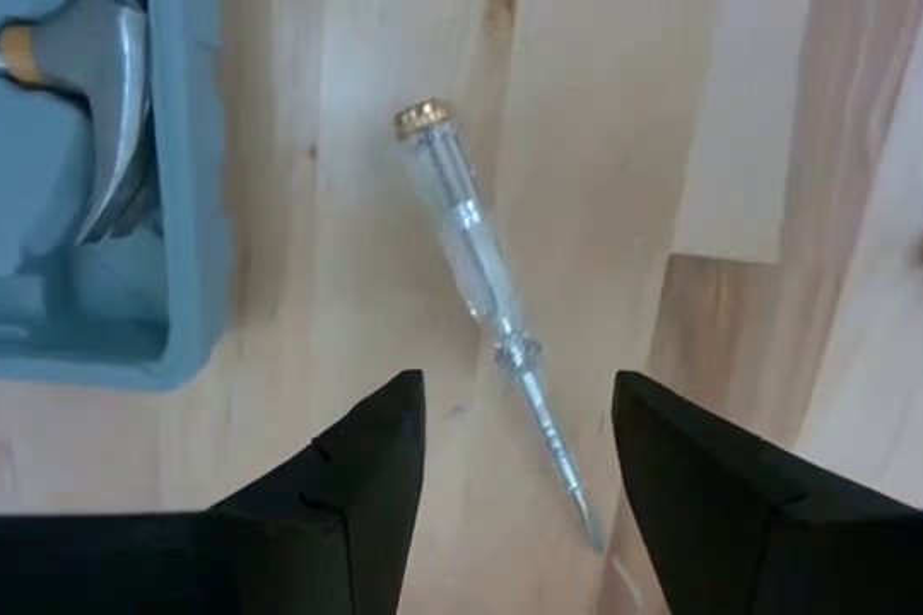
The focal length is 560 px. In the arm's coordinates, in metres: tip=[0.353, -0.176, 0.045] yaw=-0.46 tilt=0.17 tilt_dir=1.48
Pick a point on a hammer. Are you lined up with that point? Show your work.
Hammer: pixel (76, 53)
Where the gripper would land: (532, 347)
Error right in the picture ≈ -0.100 m
Error up in the picture ≈ 0.069 m
Picture right, in the arm's axes = (cos(yaw), sin(yaw)) = (cos(-0.46), sin(-0.46)) = (0.896, -0.444)
Picture up, in the arm's axes = (-sin(yaw), cos(yaw)) = (0.444, 0.896)
Move = error right · picture right + error up · picture up = -0.100 · (0.896, -0.444) + 0.069 · (0.444, 0.896) = (-0.059, 0.106) m
Goal = tip + move = (0.353, -0.176) + (-0.059, 0.106) = (0.294, -0.070) m
Distance to move = √((-0.059)² + 0.106²) = 0.121 m
Lined up (within 0.02 m)? 0.121 ≥ 0.02, so no
